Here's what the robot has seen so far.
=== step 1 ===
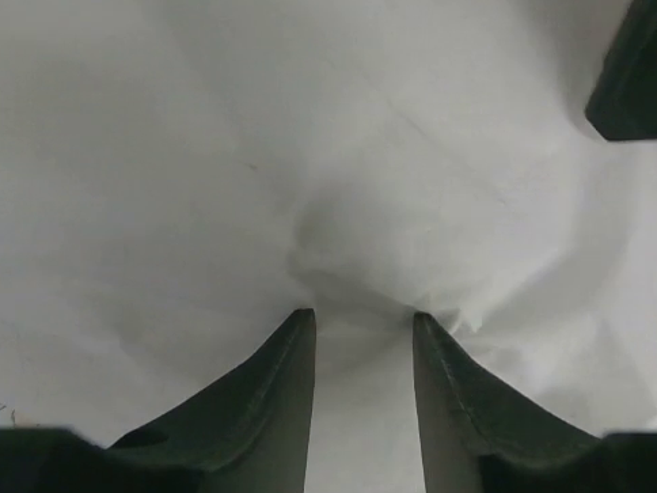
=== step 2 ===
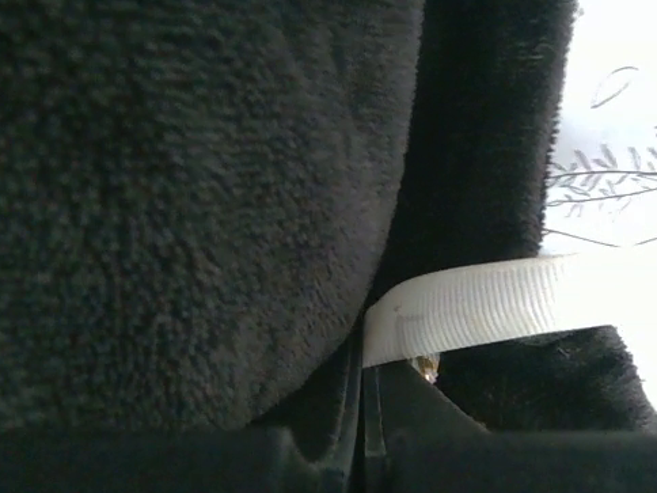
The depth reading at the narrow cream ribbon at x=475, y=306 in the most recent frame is 12.4 cm.
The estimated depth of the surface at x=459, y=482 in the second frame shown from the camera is 3.2 cm.
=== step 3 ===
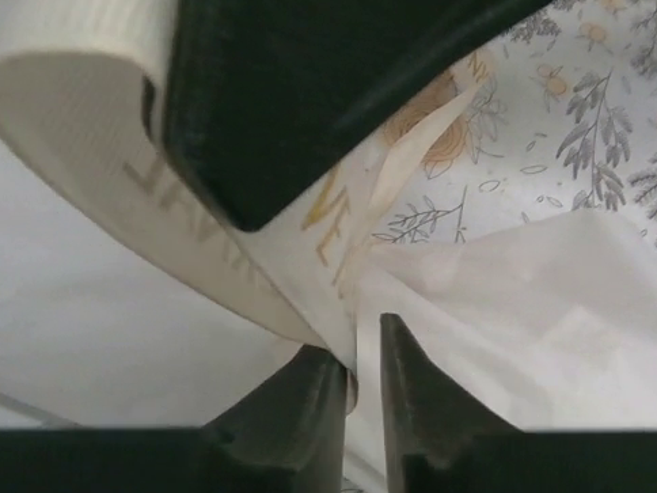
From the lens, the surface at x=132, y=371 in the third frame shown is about 18.3 cm away.
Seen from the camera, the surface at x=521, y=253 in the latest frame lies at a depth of 19.9 cm.
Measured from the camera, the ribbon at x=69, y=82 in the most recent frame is 5.5 cm away.
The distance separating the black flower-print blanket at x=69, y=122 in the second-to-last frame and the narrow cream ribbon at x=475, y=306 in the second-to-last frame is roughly 9.1 cm.
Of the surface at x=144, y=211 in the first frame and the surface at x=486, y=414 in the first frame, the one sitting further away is the surface at x=144, y=211 in the first frame.
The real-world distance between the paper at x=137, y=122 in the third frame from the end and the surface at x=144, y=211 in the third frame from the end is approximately 2.2 cm.
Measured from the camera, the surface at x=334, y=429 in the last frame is 9.8 cm away.
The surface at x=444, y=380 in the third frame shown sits 9.7 cm from the camera.
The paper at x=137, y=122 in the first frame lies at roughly 15.0 cm from the camera.
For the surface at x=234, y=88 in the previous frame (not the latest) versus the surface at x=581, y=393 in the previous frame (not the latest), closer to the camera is the surface at x=234, y=88 in the previous frame (not the latest).
